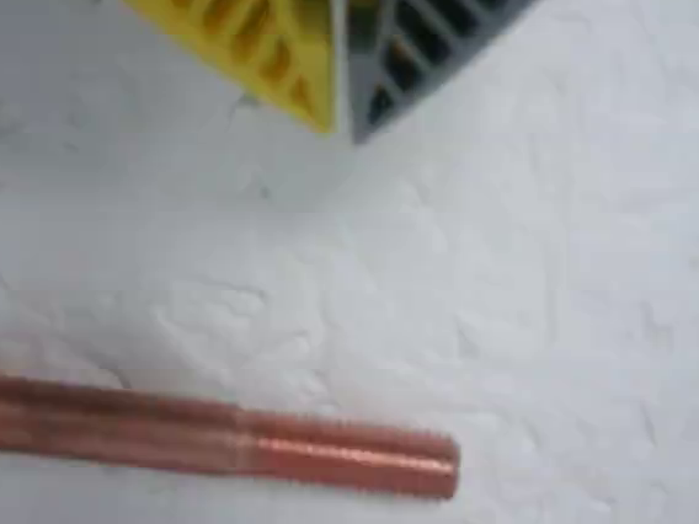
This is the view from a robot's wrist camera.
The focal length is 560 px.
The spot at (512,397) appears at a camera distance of 13 cm.
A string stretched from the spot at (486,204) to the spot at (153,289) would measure 8 cm.
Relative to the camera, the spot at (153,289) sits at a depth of 12 cm.
